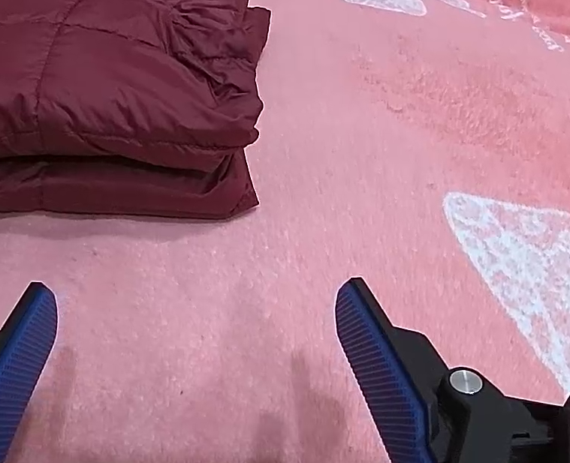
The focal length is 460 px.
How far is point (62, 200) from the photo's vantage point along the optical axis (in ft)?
0.594

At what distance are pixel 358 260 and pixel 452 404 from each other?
12.5cm

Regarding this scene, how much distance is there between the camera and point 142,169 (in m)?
0.184

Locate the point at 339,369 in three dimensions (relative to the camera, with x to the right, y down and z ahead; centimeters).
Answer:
(2.1, 4.9, 16.1)

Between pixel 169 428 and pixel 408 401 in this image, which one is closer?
pixel 408 401

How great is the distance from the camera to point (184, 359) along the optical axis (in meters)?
0.154

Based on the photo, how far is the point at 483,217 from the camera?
0.755 ft

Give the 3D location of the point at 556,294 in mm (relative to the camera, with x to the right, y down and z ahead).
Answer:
(133, 34, 198)

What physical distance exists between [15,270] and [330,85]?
0.234m

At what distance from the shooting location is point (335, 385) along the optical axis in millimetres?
157

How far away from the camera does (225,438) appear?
13.7 cm

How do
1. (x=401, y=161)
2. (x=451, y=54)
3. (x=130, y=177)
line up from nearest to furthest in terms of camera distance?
(x=130, y=177), (x=401, y=161), (x=451, y=54)

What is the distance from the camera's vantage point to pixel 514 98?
1.127ft

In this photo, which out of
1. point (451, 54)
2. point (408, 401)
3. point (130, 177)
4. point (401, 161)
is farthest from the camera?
point (451, 54)

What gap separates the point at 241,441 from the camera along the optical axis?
137 mm

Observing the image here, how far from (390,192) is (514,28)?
434mm

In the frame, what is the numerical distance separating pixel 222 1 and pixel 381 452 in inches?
9.12

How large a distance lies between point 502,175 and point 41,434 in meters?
0.265

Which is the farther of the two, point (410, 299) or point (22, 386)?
point (410, 299)

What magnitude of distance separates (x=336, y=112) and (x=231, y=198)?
0.386 feet

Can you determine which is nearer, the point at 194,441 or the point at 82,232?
the point at 194,441

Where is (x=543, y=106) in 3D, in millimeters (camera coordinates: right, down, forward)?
(226, -96, 345)

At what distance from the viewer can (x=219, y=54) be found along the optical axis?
19.4cm
